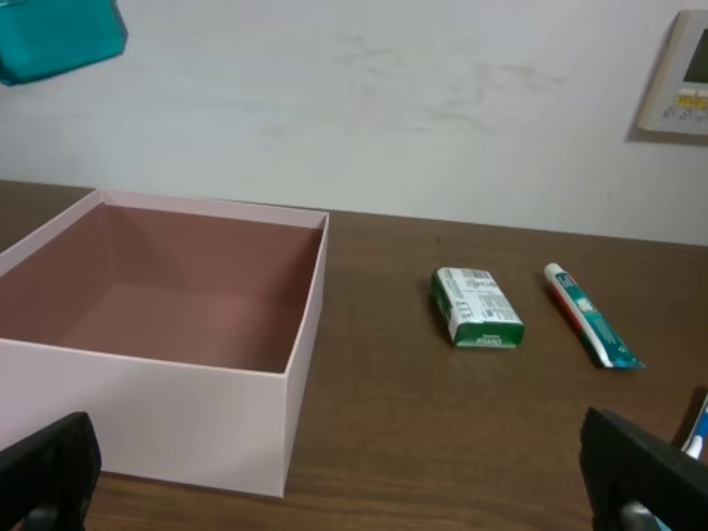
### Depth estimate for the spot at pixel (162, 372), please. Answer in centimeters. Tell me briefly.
21.5 centimetres.

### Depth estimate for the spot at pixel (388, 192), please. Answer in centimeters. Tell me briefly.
62.2 centimetres.

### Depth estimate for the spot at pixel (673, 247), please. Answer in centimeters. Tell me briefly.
64.1 centimetres.

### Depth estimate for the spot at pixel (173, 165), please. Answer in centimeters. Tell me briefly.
60.3 centimetres.

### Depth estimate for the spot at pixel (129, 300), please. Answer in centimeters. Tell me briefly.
40.5 centimetres.

